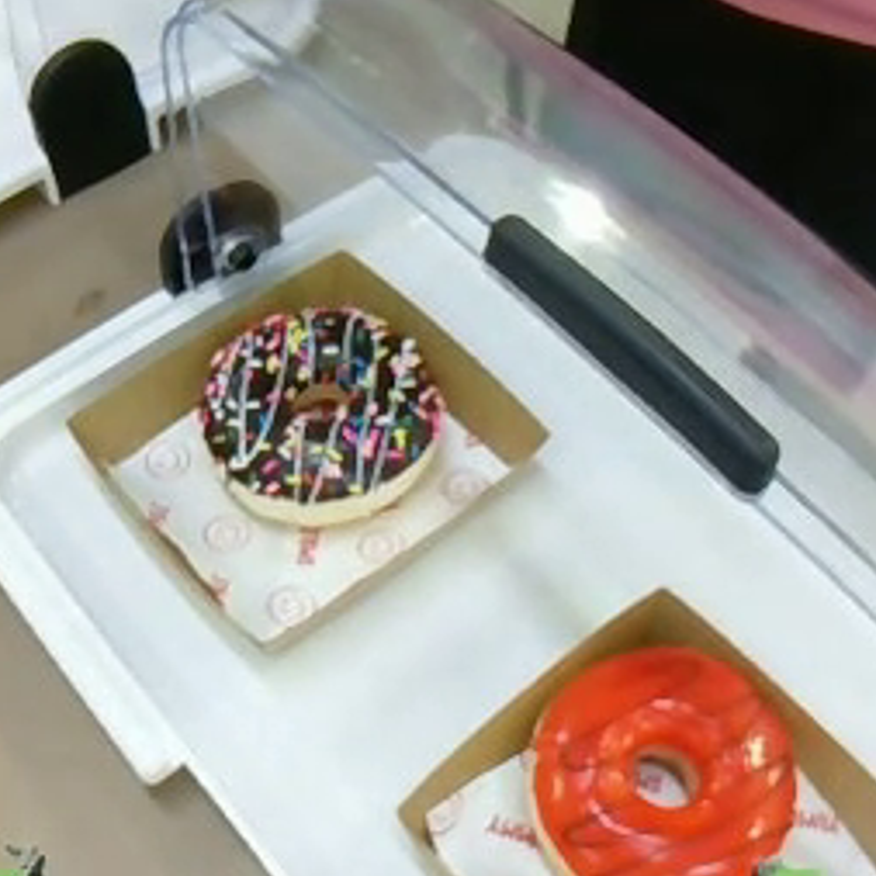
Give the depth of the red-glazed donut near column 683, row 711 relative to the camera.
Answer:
40.8 centimeters
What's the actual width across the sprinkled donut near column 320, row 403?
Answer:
8.9 centimeters
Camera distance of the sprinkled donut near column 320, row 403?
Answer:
47.7 centimeters
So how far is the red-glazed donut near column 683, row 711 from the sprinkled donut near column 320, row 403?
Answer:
17.9 centimeters
